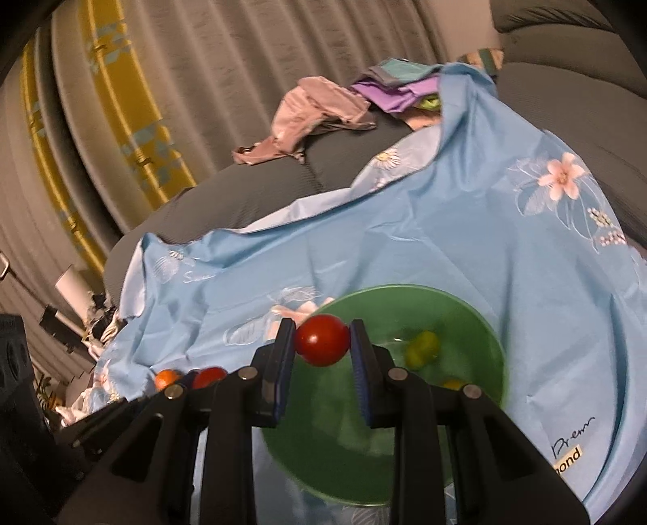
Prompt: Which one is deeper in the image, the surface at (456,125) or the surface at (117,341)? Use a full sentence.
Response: Of the two, the surface at (117,341) and the surface at (456,125), the farther is the surface at (117,341).

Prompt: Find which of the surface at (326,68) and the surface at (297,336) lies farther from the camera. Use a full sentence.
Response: Comparing how far the surface at (326,68) and the surface at (297,336) are from the camera, the farther is the surface at (326,68).

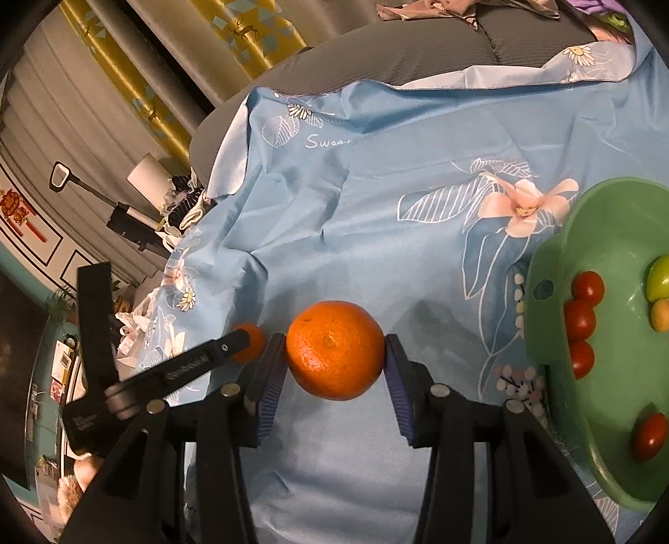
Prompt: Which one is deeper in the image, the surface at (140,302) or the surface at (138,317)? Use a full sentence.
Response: Of the two, the surface at (138,317) and the surface at (140,302), the farther is the surface at (140,302).

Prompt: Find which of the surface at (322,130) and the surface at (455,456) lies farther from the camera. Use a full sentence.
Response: Comparing how far the surface at (322,130) and the surface at (455,456) are from the camera, the farther is the surface at (322,130).

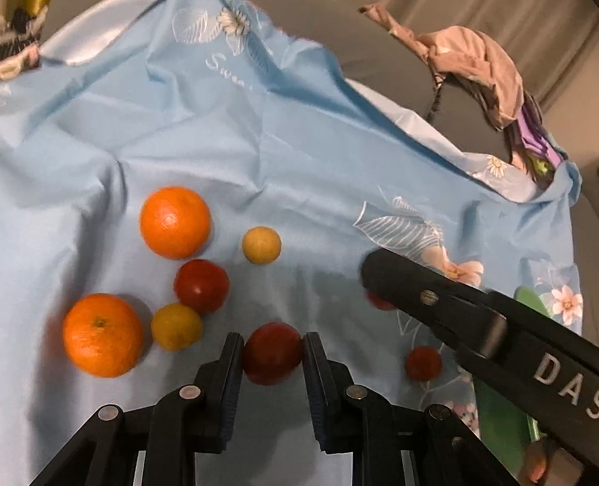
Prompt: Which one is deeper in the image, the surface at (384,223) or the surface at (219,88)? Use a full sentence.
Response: Of the two, the surface at (219,88) and the surface at (384,223), the farther is the surface at (219,88).

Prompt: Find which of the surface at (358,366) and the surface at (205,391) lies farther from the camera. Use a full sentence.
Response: Comparing how far the surface at (358,366) and the surface at (205,391) are from the camera, the farther is the surface at (358,366).

